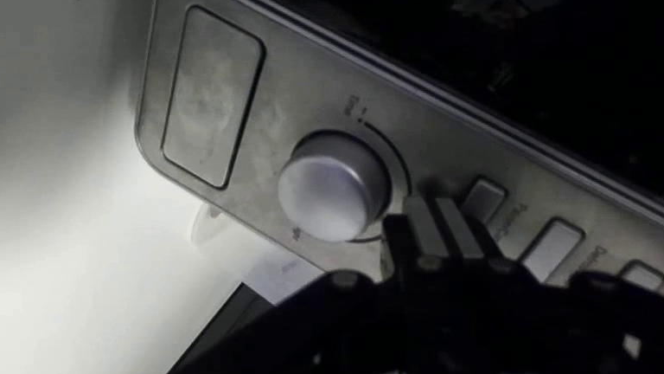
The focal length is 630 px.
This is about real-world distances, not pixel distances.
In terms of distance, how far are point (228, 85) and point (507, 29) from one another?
0.084m

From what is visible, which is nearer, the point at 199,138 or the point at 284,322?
the point at 284,322

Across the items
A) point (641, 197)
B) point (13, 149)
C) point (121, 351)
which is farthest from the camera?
point (121, 351)

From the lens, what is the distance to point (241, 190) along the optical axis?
0.213m

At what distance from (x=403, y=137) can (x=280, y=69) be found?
4.1 centimetres

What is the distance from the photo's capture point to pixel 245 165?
8.15 inches

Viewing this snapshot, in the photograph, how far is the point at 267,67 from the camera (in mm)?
187

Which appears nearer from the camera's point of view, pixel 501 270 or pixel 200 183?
pixel 501 270

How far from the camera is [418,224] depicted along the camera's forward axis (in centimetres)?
15.3

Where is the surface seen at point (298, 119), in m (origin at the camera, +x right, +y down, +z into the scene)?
(-0.010, -0.020, 0.190)

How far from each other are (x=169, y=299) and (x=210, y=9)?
317 mm

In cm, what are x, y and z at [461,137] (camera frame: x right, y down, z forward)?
(3.5, -1.4, 17.2)

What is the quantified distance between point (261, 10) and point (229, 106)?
3.4cm

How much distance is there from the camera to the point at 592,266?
17.1 centimetres

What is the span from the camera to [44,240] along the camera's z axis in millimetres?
253

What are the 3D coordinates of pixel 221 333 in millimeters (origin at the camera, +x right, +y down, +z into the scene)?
(-108, 144, 627)

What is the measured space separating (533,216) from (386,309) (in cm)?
6.7

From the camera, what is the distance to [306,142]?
0.189 metres

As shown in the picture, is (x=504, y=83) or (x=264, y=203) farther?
(x=264, y=203)

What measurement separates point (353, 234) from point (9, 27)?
113mm

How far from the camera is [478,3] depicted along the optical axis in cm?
16.0

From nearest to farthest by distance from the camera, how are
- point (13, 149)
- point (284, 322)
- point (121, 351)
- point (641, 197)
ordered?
point (284, 322)
point (641, 197)
point (13, 149)
point (121, 351)

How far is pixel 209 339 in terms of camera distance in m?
0.615
